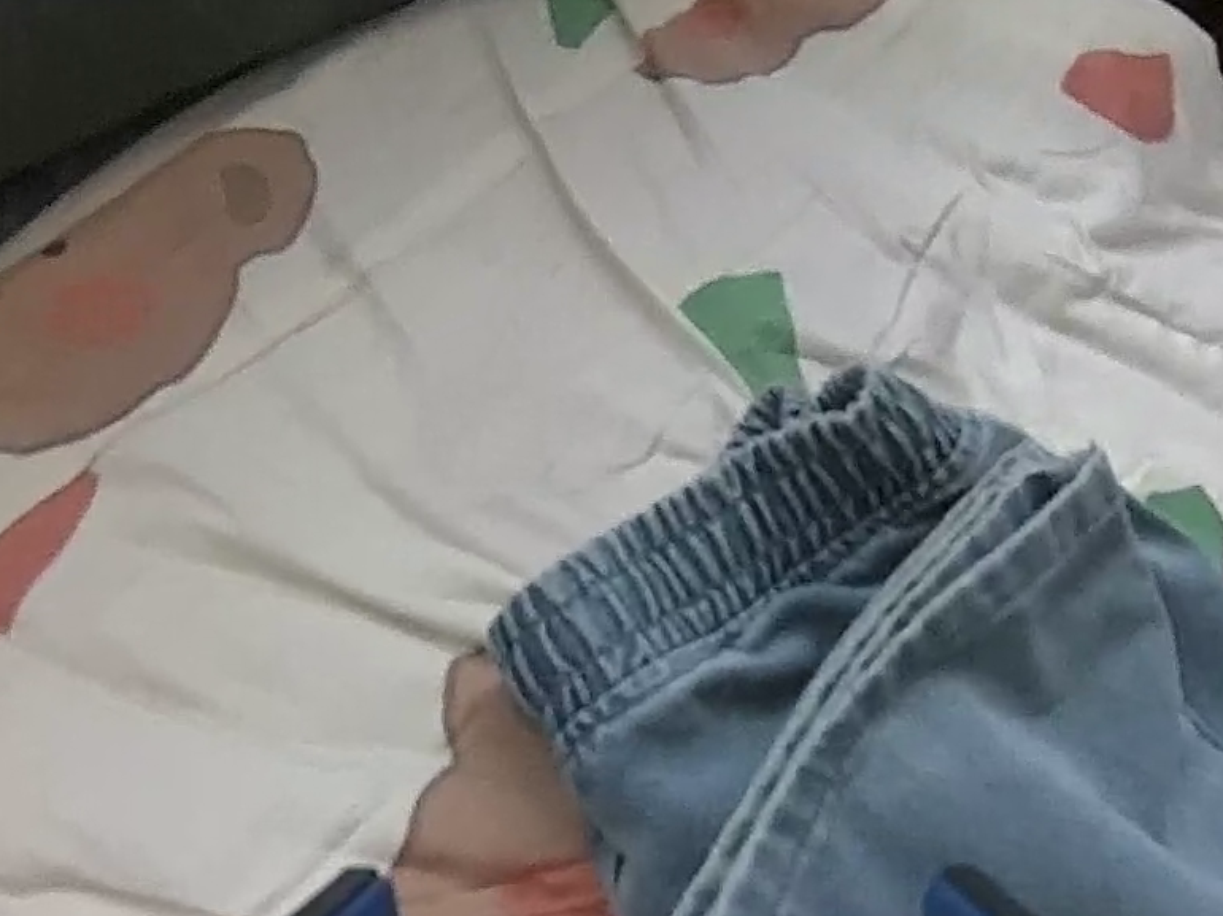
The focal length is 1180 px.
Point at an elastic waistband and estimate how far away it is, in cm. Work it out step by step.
Pixel: (823, 473)
Opposite edges: (503, 670), (935, 403)
Apparent size = √((935 − 503)² + (670 − 403)²) = 508 px
Actual size ≈ 15.0 cm
Depth = focal length × actual size / apparent size = 1180 × 15.0 / 508 = 34.8 cm
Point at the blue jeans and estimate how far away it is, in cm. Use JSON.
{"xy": [902, 645], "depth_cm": 32.0}
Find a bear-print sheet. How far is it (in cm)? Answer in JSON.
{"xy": [81, 637], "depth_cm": 35.2}
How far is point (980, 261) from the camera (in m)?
0.495
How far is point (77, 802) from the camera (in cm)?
32.7
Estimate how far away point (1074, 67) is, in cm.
51.9
